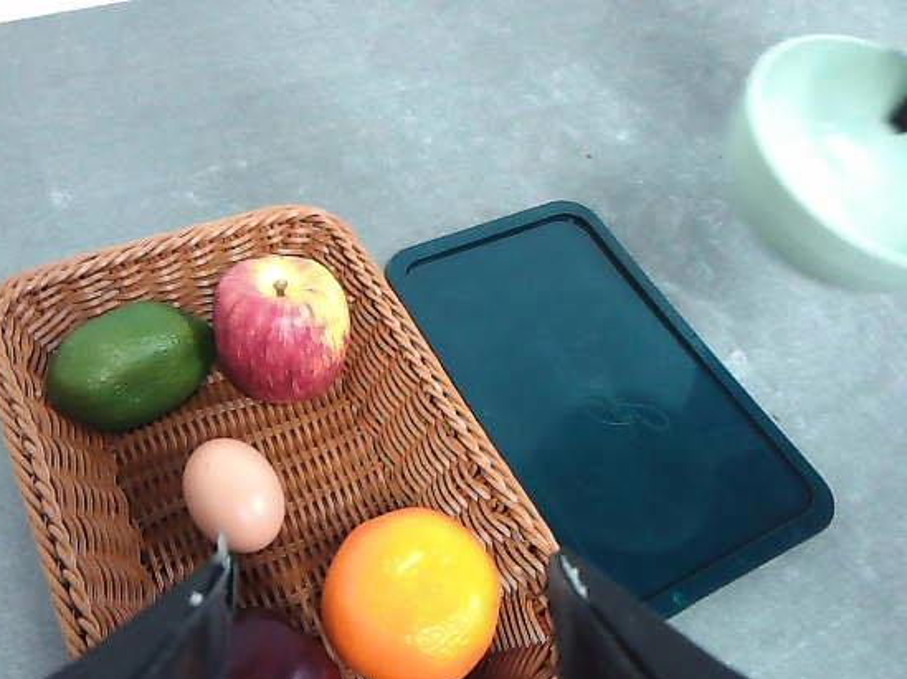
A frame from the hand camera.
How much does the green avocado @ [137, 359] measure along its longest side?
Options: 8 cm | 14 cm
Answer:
8 cm
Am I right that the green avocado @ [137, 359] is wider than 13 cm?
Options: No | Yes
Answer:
No
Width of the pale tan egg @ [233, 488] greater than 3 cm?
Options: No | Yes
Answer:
Yes
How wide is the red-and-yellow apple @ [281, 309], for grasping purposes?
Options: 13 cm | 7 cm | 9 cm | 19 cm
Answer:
7 cm
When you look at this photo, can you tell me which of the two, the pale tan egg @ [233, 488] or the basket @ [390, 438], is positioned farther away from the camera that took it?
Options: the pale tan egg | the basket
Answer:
the basket
